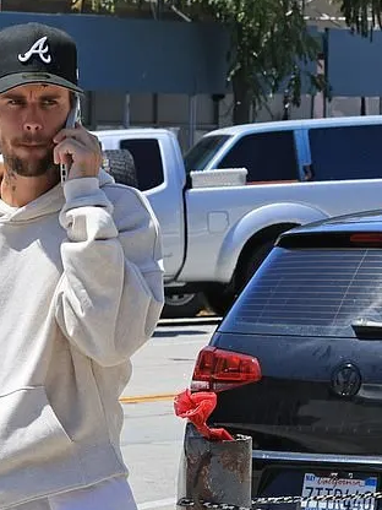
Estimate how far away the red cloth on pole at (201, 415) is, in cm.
835.2
